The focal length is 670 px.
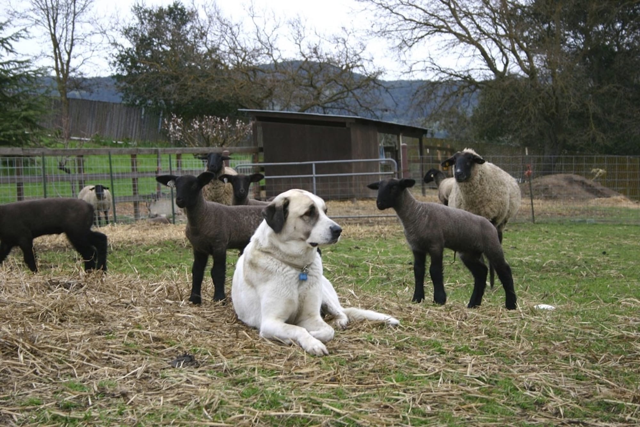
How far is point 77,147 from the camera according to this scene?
97.5 feet

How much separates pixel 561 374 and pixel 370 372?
3.70ft

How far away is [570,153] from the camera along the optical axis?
96.1ft

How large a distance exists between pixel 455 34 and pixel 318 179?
9944 mm

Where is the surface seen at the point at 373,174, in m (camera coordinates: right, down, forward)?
(1.29, -0.94, 16.05)

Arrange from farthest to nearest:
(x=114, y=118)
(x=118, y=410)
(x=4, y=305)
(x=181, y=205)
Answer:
(x=114, y=118)
(x=181, y=205)
(x=4, y=305)
(x=118, y=410)

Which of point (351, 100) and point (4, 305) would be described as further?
point (351, 100)

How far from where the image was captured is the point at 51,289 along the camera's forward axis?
6215mm

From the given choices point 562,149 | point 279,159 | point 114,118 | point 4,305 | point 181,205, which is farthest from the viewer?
point 114,118

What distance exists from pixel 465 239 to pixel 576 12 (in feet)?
85.3

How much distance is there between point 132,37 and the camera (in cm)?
3722

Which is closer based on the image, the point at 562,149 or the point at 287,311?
the point at 287,311

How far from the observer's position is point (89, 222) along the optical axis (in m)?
9.30

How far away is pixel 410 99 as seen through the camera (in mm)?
30047

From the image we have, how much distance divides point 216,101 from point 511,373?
32.7 meters

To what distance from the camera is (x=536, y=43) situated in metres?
28.3

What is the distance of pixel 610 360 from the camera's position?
4.30 meters

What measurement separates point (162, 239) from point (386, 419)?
9.86 meters

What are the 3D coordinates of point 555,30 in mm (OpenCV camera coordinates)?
(10193, -7931, 28969)

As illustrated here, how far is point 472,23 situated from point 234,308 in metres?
25.3

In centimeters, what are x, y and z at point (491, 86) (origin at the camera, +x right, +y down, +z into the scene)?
(736, -547, 2870)

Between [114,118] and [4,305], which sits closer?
[4,305]

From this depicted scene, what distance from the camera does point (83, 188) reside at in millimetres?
16812
